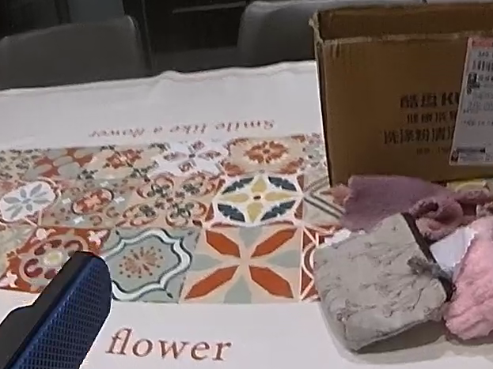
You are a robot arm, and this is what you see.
the grey pouch located at column 376, row 280 - width: 0.07m
which farther the cardboard box located at column 428, row 91 or the grey pouch located at column 376, row 280: the cardboard box
